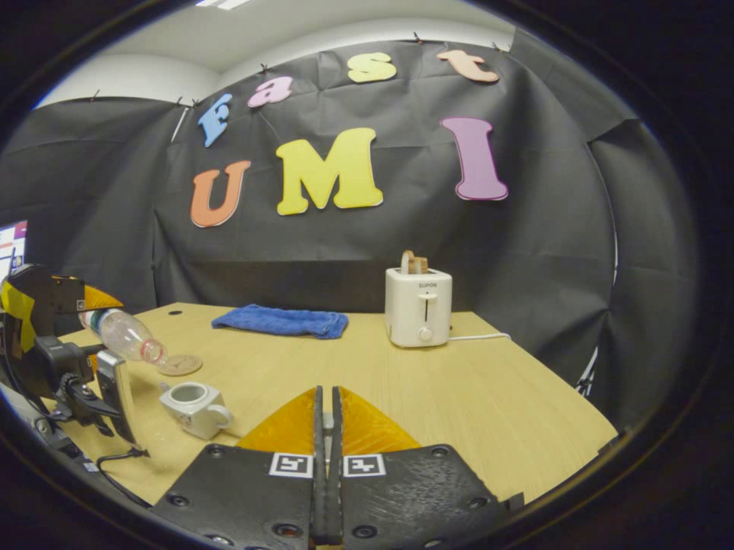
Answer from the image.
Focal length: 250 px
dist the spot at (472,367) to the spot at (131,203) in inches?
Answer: 56.9 in
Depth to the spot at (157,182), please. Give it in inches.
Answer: 32.0 in
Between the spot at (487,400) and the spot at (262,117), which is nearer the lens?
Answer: the spot at (487,400)
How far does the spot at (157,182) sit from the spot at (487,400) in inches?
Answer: 60.6 in
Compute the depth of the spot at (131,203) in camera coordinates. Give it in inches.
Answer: 27.3 in
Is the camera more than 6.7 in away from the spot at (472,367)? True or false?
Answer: true
